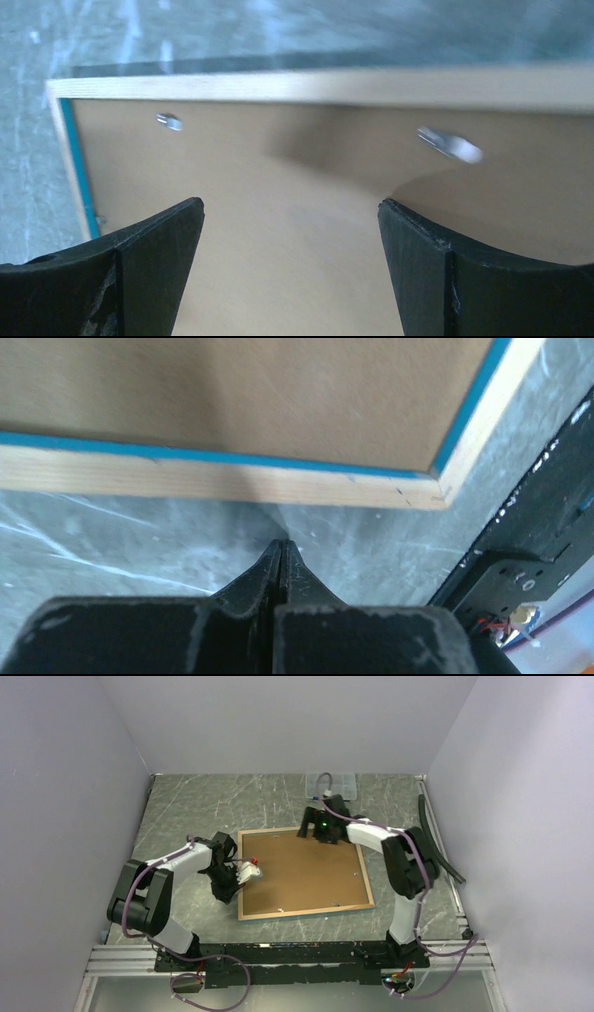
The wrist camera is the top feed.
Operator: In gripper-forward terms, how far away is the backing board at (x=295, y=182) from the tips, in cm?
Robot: 2.6 centimetres
